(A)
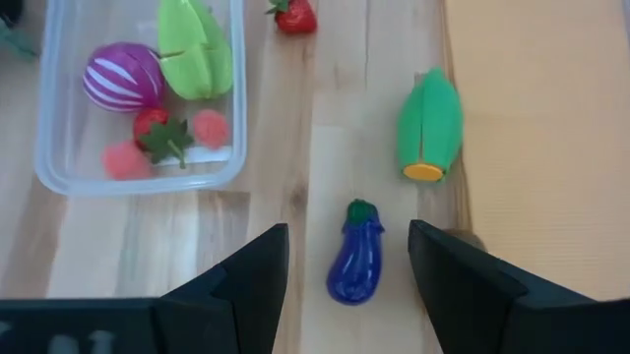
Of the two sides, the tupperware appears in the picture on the left.
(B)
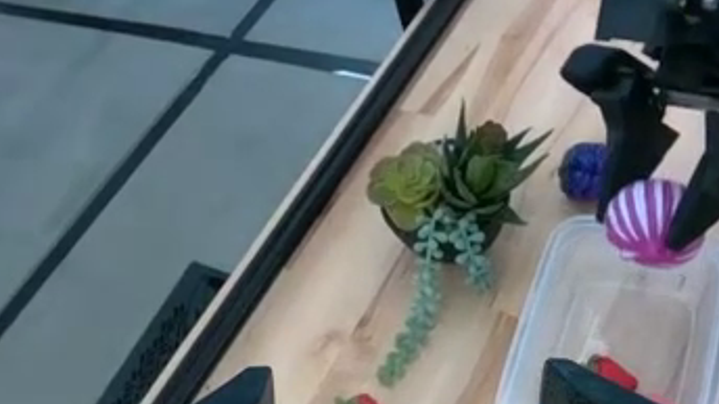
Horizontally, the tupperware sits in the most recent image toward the right.
